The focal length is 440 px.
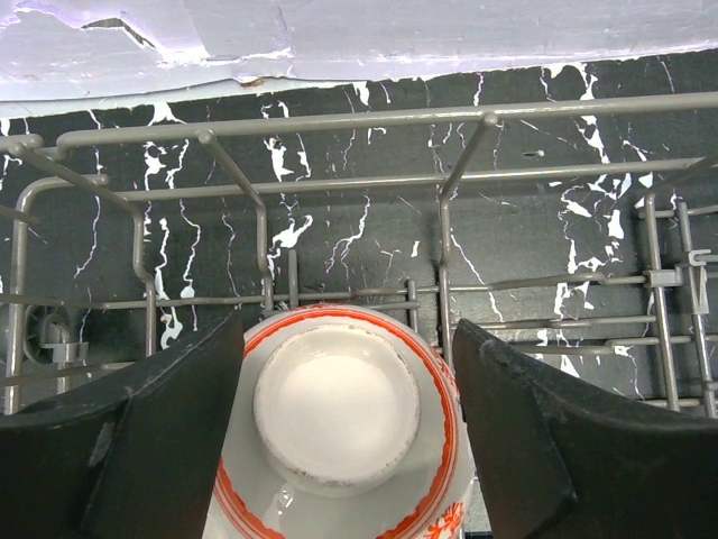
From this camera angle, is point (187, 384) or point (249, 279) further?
point (249, 279)

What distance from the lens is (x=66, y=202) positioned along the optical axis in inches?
8.82

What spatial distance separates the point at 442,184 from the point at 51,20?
0.194 meters

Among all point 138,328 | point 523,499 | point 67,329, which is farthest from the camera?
point 138,328

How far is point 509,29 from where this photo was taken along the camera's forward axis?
0.682ft

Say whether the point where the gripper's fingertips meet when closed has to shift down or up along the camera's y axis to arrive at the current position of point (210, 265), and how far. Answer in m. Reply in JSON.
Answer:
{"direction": "up", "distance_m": 0.022}

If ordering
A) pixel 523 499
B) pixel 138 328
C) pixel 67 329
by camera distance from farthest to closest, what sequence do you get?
pixel 138 328, pixel 67 329, pixel 523 499

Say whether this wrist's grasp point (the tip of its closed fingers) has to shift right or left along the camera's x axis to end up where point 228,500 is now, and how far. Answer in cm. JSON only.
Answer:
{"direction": "left", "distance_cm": 3.3}

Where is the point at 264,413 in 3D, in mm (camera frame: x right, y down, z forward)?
(-24, 39, 122)

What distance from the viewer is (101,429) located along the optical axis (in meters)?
0.067

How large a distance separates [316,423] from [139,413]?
0.179ft

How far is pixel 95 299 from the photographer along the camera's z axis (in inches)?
8.55

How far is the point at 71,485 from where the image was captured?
6.0cm

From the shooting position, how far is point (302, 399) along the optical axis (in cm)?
12.4

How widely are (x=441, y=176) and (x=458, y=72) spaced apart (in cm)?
6.3

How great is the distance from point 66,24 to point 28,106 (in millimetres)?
60

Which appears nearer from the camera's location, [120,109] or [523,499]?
[523,499]

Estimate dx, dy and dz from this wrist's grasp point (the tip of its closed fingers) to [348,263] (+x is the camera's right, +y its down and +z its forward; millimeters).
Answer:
(1, -23, 67)

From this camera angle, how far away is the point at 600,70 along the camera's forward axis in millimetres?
224

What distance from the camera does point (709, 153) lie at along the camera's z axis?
0.217 m

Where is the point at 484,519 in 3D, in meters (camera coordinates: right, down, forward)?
(0.061, 0.113, 0.199)

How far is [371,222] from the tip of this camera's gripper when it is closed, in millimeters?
82

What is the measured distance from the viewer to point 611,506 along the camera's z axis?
0.061 m

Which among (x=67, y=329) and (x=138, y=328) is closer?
(x=67, y=329)

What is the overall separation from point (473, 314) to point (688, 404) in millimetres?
106

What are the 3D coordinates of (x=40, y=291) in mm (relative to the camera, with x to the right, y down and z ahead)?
(-156, 9, 218)
